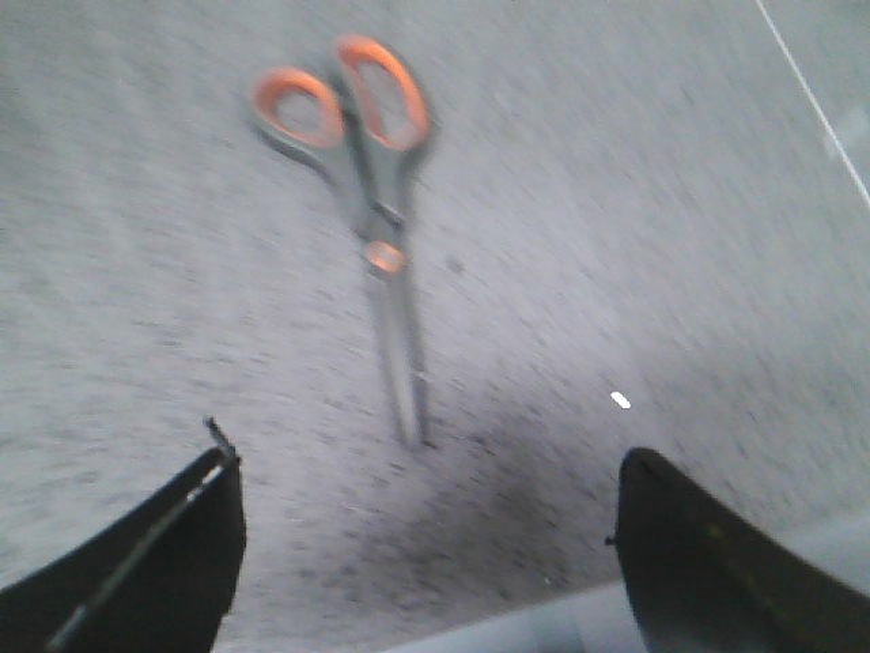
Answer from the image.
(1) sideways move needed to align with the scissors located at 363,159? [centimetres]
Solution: 3.1 cm left
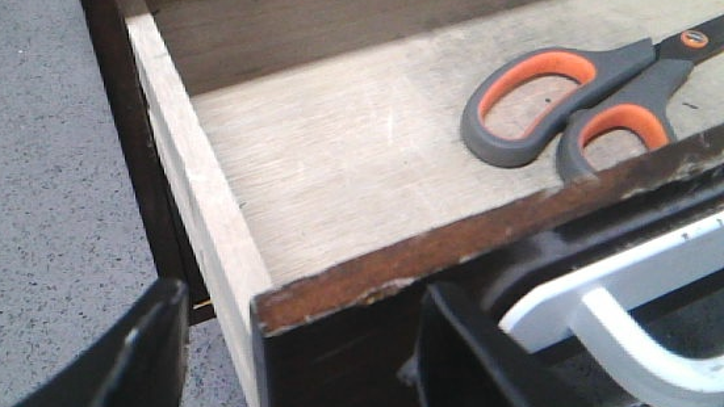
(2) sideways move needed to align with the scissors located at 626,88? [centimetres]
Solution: 13.1 cm right
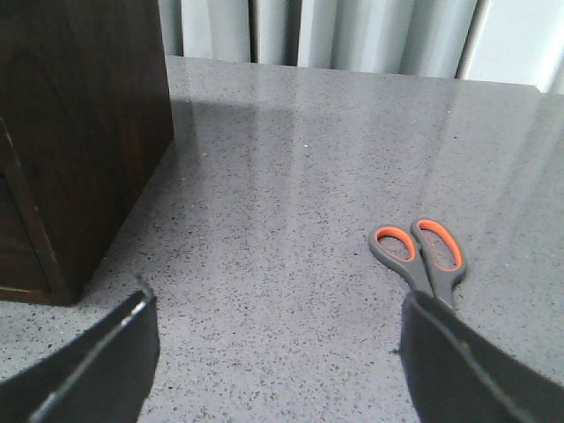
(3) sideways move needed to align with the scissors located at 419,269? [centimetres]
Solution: 11.1 cm right
